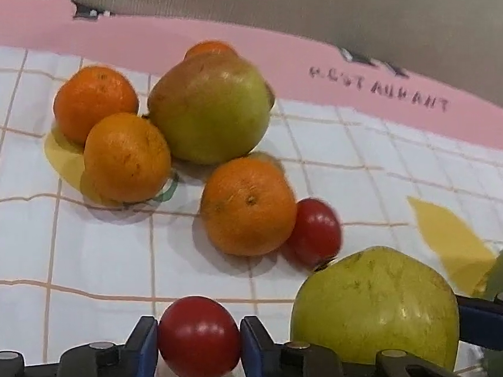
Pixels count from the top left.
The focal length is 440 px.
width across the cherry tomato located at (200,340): 27 millimetres
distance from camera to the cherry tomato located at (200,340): 136 millimetres
